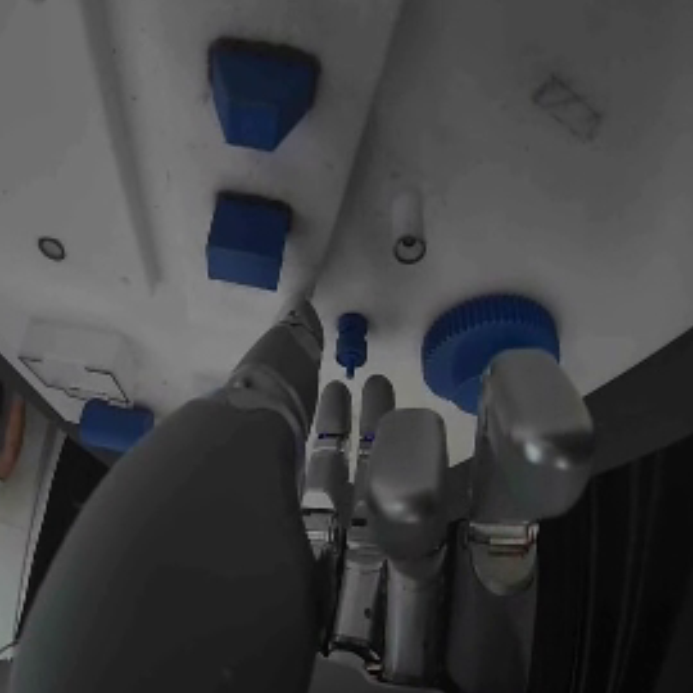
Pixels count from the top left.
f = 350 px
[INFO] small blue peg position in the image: 350,337
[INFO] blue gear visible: true
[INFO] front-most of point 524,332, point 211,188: point 211,188
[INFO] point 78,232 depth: 0.104 meters
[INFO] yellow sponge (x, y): not visible
